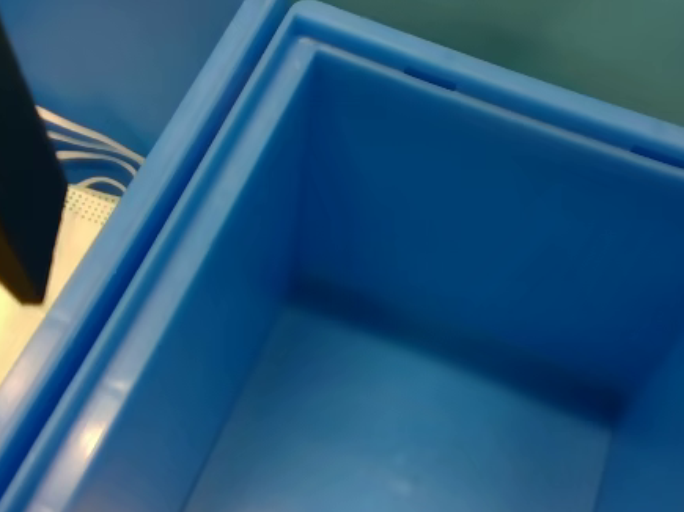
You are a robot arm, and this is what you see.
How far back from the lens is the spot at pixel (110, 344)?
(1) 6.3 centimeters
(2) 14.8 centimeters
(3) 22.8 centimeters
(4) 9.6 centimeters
3
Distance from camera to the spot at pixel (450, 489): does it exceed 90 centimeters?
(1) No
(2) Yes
1
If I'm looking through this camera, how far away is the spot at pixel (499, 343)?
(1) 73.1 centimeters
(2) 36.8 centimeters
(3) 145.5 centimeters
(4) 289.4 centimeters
2
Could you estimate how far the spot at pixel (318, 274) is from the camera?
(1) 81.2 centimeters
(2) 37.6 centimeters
2
